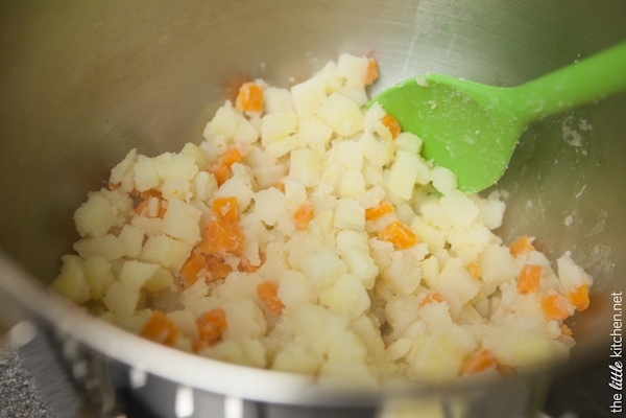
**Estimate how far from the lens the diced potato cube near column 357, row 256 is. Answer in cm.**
32.2 cm

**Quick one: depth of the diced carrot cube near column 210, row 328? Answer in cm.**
29.5 cm

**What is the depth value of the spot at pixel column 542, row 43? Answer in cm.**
34.0 cm

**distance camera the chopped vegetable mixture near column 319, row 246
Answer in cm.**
33.1 cm

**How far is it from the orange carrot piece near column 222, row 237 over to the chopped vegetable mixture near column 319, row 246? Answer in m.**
0.035 m

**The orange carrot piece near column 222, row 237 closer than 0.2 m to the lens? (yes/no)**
no

